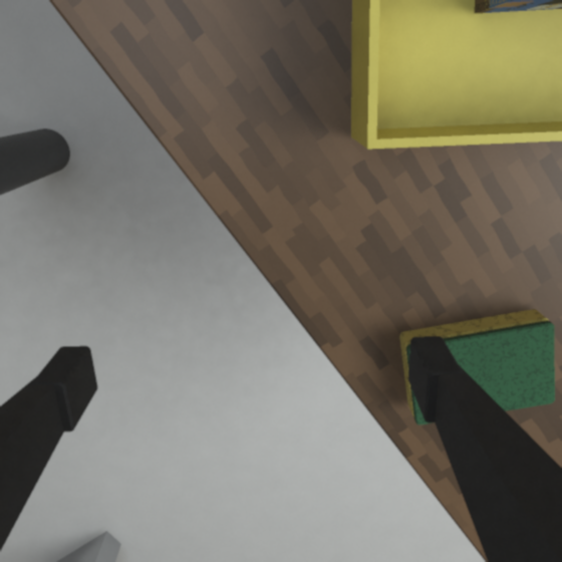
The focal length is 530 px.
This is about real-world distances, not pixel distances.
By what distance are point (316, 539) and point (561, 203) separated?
140.2 cm

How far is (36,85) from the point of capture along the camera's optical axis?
1.061 meters

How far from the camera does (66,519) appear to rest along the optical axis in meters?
1.452

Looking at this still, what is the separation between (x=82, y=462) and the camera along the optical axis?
4.547 ft

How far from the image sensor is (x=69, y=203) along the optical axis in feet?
3.757

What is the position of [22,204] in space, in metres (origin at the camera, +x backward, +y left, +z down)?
(-1.145, 0.559, -0.166)

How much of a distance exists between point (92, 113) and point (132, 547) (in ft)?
3.830

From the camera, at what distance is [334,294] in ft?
1.124

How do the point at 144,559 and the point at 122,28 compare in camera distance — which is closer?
the point at 122,28

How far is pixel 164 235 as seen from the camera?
117.3 cm

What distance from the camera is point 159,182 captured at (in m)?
1.132

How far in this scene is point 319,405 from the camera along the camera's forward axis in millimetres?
1335

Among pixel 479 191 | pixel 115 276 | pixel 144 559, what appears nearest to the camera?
pixel 479 191

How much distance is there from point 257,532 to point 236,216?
137.2cm

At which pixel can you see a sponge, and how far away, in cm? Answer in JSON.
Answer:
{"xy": [498, 357], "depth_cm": 33.3}

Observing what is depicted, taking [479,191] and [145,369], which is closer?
[479,191]

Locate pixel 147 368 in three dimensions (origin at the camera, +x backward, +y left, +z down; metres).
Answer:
(-1.291, 0.327, 0.214)

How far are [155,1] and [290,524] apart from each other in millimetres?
1448
